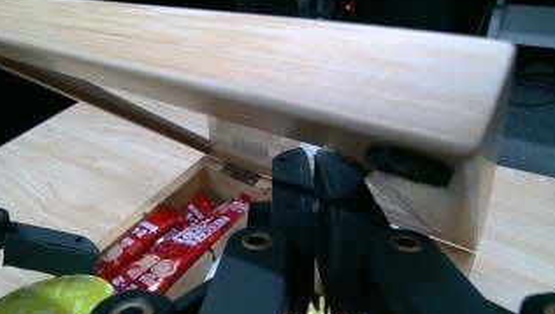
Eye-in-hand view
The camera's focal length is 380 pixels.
### 55 cm — is the spot at <195, 278> closer than that to the camera? True or false?
true

### Between the spot at <438, 20> and the spot at <150, 207>, what's closest to the camera?
the spot at <150, 207>

### how far between the spot at <102, 149> and the spot at <195, 278>
32.8 cm

### How far is the spot at <41, 267> from where the picture was taken?
17.7 cm

### Measure how far the spot at <41, 267> and the spot at <353, 228> are from each other.
16.5 cm

### Which has the lower depth value, the spot at <102, 149> or the spot at <353, 228>?
the spot at <353, 228>

### So how far away from us is the spot at <194, 192> in this picture?
32.8 cm

